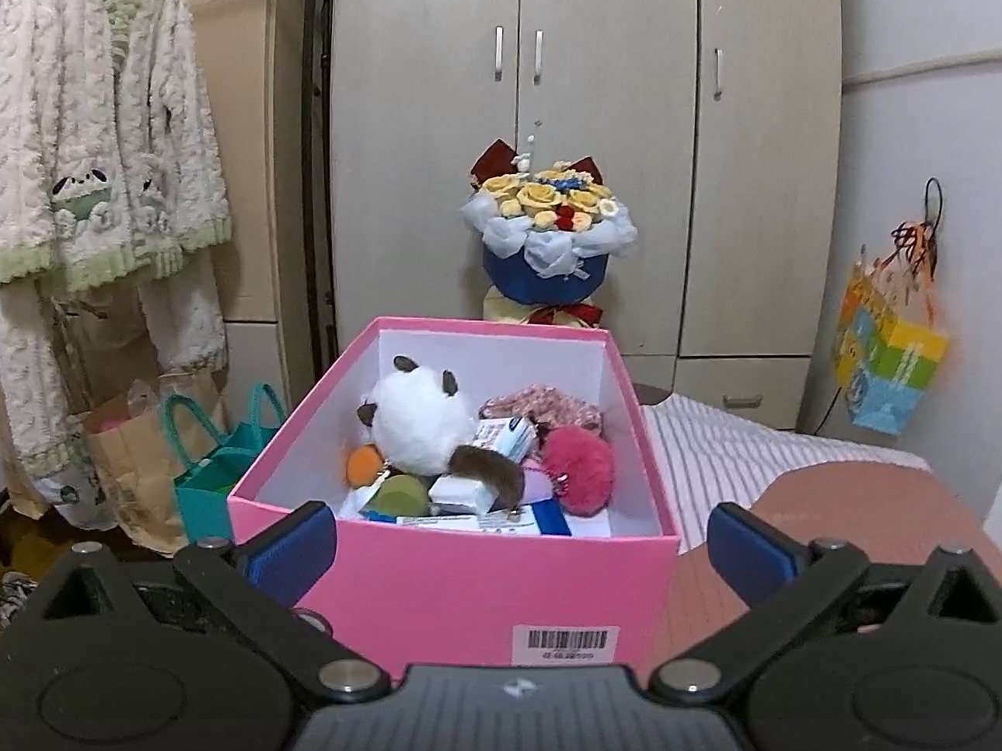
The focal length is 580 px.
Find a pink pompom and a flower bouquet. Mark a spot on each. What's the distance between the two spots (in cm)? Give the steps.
Pink pompom: pixel (576, 455), depth ≈ 40.1 cm
Flower bouquet: pixel (549, 230), depth ≈ 80.4 cm
Offset in the image plane ≈ 25.7 cm
Depth offset = 80.4 - 40.1 = 40.3 cm
Straight-line distance = √(offset in the image plane² + depth offset²) = √(25.7² + 40.3²) = 47.8 cm
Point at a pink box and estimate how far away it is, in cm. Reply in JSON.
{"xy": [403, 595], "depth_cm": 24.2}
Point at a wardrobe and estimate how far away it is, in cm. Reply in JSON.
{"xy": [662, 33], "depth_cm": 93.5}
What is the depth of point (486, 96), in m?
0.968
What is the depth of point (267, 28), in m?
0.969
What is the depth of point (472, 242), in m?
1.067
